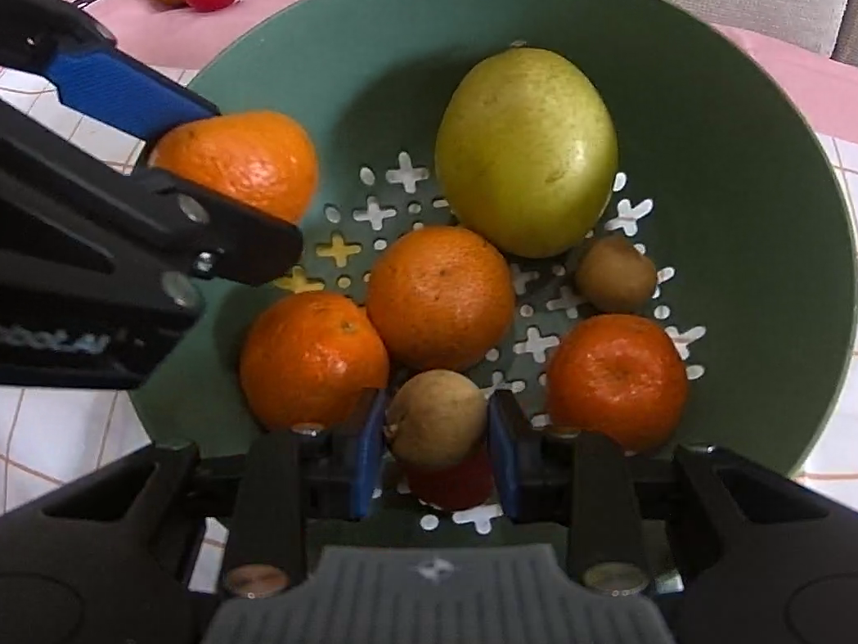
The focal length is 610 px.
1. Suppose the small brown fruit seen at x=617, y=278 moved straight down the image without any sideways drift. Would it end up in the right half of the frame?
yes
2. Would you be wrong to say the small brown fruit seen at x=617, y=278 is in neither the centre nor the right of the picture?
yes
